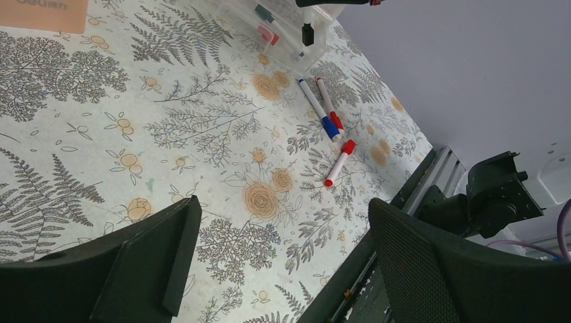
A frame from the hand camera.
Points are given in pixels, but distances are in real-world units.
From the spot at pixel [89, 28] to the spot at pixel [451, 58] it is 672 mm.
Comparing the spot at pixel [372, 56] and the spot at pixel [341, 165], the smaller distance from the camera belongs to the spot at pixel [341, 165].
Looking at the spot at pixel [89, 28] and the spot at pixel [485, 192], what sits nearer the lens is the spot at pixel [89, 28].
From the viewpoint of this photo, the spot at pixel [451, 58] is 638 mm away.
The range from the camera to the spot at pixel [244, 165] is 309 mm.
Straight-line distance, the spot at pixel [372, 56] to the spot at pixel [341, 165]: 449 mm.
The segment joining the spot at pixel [506, 42] and the spot at pixel [485, 192] has a length of 400 mm.
From the viewpoint of this photo, the spot at pixel [506, 42] is 577 mm away.
